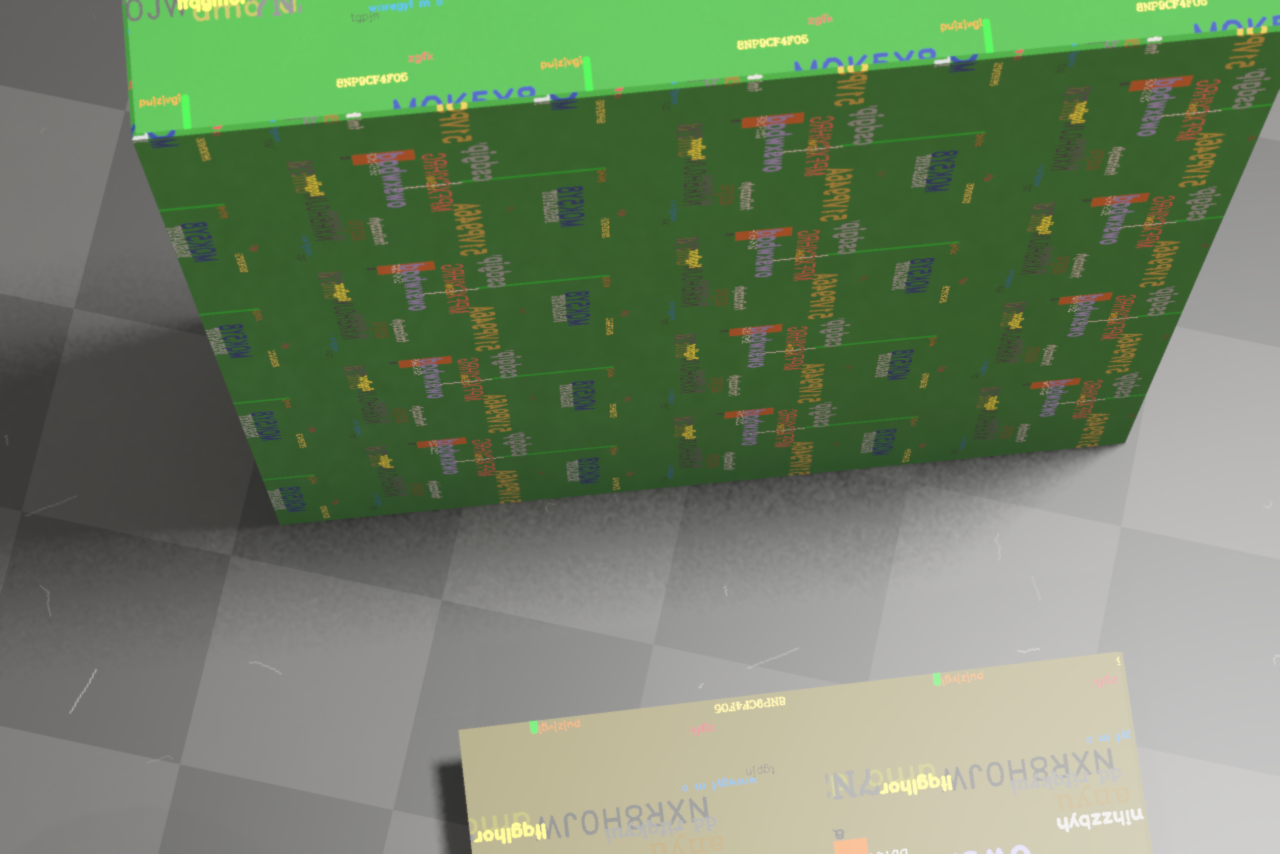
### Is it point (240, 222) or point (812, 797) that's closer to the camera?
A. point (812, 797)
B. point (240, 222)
B.

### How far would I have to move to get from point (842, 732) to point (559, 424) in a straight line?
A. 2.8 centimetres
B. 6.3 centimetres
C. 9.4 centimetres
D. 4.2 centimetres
C.

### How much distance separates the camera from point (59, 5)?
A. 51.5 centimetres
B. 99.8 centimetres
B.

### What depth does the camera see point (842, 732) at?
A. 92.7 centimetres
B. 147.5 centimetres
A.

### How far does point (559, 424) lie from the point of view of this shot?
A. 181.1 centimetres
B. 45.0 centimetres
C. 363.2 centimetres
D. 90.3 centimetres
D.

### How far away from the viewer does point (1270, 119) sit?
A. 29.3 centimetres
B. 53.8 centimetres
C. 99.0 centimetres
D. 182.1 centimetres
C.

